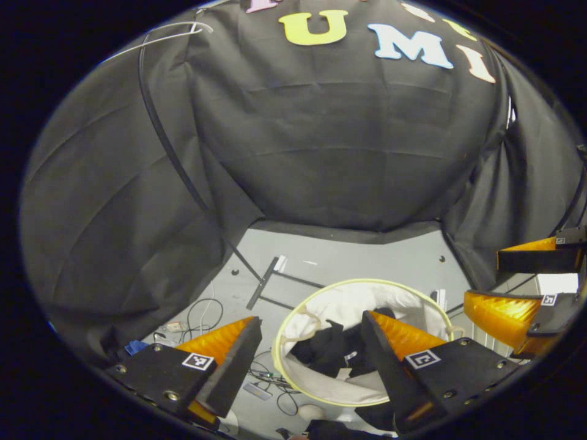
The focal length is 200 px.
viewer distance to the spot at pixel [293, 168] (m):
0.88
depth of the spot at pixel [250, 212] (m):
1.26
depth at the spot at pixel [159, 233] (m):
0.78
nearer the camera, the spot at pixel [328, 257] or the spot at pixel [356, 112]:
spot at pixel [356, 112]
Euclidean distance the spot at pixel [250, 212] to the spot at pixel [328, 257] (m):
0.60
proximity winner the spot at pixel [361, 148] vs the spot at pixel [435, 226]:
spot at pixel [361, 148]
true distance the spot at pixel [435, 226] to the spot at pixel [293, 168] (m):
0.88
